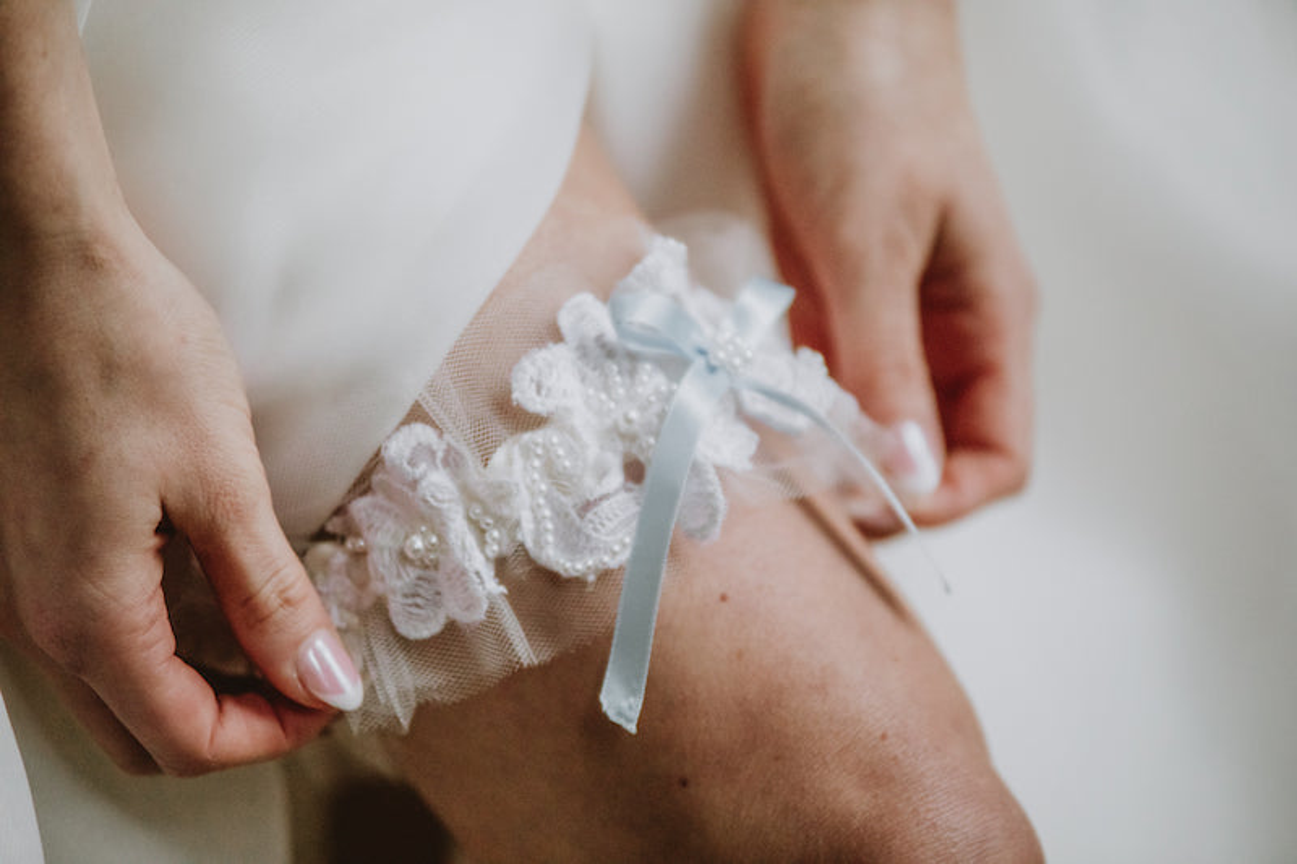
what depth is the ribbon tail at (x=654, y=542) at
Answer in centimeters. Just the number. 19.6
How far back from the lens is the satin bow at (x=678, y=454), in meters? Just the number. 0.200
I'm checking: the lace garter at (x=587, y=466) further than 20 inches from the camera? no
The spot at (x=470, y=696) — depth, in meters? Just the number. 0.205
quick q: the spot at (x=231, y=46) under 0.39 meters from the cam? yes
